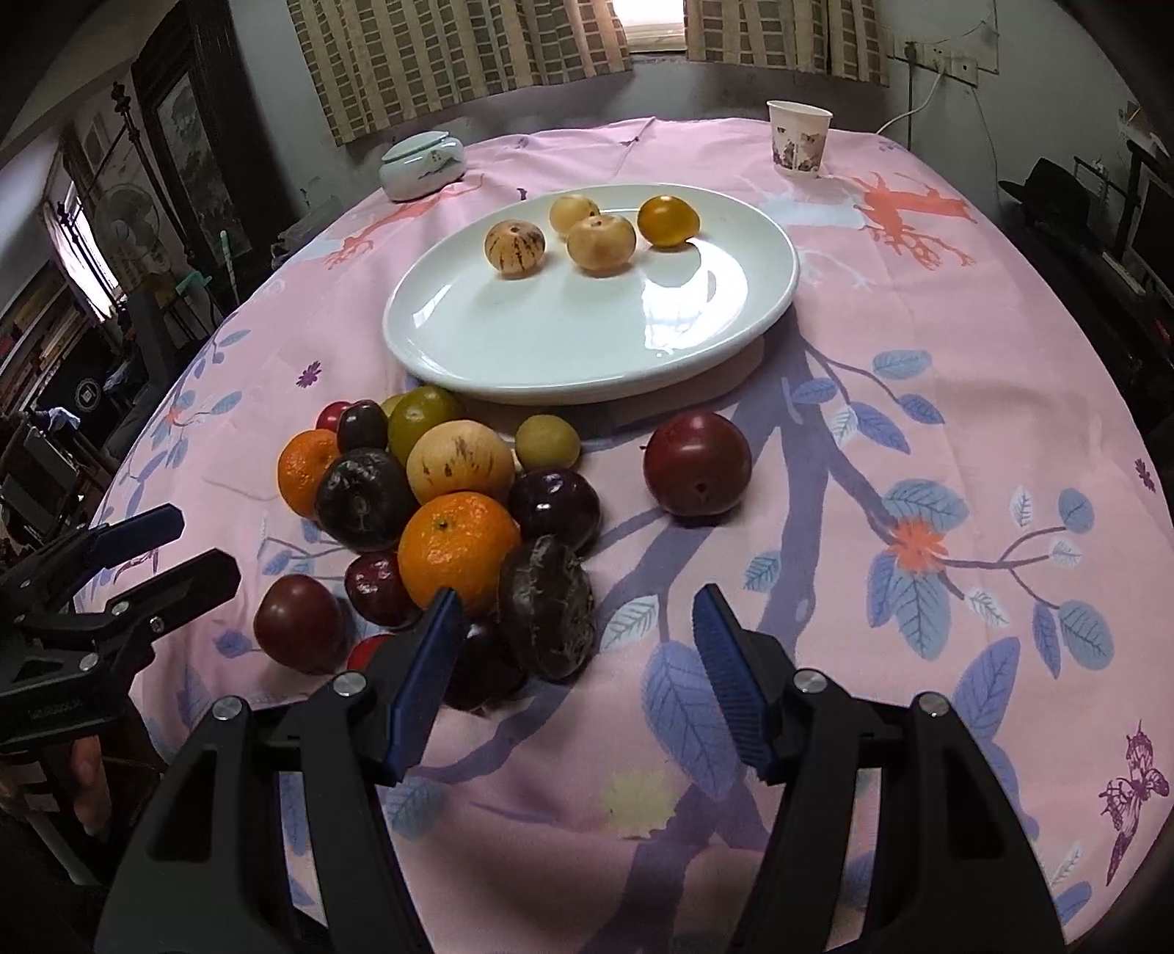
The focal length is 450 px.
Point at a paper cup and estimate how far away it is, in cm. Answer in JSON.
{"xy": [798, 140], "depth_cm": 32.8}
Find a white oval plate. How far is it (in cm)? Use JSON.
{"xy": [551, 346], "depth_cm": 24.1}
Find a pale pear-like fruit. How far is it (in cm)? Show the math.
Location: (461, 461)
Edge pixels: (406, 463), (516, 459)
Size in the image = sqrt((516 - 406)^2 + (463 - 459)^2) = 110 px
Physical size ≈ 4.2 cm
Distance from the camera = focal length * physical size / size in the image = 450 * 4.2 / 110 = 17.2 cm
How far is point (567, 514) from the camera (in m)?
0.159
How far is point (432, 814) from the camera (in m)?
0.097
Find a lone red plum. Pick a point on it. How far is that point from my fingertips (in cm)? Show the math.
Where the fingertips would meet: pixel (585, 604), depth ≈ 12.9 cm
Lone red plum: pixel (698, 467), depth ≈ 15.1 cm
Forward = object depth - fingertip depth = 15.1 - 12.9 = 2.2 cm
Right of the fingertips ≈ 3.9 cm
Down from the fingertips ≈ -4.1 cm
Distance = sqrt(forward^2 + right^2 + down^2) = sqrt(2.2^2 + 3.9^2 + (-4.1)^2) = 6.1 cm
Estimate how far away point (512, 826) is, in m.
0.094
